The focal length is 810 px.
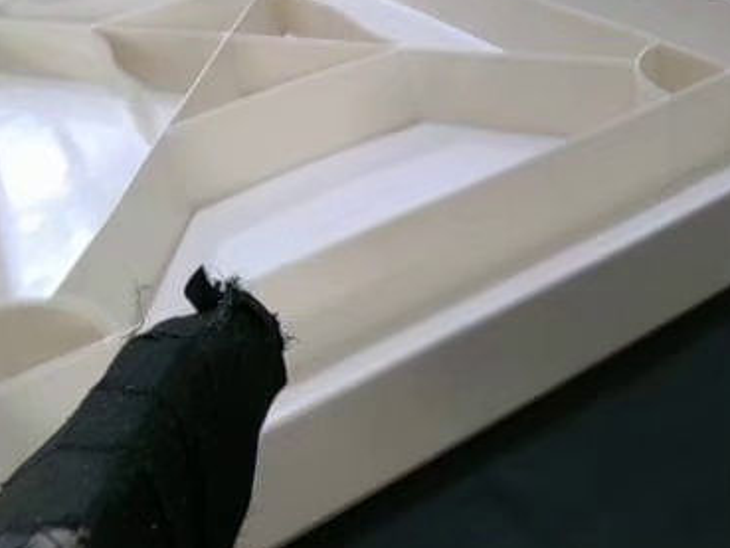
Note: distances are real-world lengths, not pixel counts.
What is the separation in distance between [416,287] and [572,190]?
5.6 cm

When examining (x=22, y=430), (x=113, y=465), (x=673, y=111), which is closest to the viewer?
(x=113, y=465)

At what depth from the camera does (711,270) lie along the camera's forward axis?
0.624ft

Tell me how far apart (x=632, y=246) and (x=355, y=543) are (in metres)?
0.086

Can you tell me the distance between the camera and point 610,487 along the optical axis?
16.5cm

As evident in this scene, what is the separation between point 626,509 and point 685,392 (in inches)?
1.34

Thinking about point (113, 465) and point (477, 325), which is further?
point (477, 325)

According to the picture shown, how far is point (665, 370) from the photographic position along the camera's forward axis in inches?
7.27

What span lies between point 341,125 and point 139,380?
0.712 ft

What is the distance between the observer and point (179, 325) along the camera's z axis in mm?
93

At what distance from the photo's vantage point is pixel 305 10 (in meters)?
0.384

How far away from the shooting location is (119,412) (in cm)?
7.5

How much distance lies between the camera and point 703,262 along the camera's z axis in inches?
7.36

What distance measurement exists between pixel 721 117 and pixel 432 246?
0.345ft

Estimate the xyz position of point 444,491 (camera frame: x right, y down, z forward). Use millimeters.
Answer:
(17, 46, 174)

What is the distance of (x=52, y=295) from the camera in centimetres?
19.9

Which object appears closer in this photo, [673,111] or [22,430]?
[22,430]

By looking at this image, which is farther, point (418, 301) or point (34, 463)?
point (418, 301)

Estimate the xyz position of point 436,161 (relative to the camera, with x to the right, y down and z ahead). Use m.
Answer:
(0.024, -0.038, 0.274)

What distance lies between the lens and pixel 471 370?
0.563 feet

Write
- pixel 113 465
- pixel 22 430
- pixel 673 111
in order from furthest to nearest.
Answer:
pixel 673 111
pixel 22 430
pixel 113 465

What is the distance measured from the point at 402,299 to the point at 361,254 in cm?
1.5

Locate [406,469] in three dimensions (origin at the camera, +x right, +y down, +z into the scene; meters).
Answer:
(0.009, 0.042, 0.176)
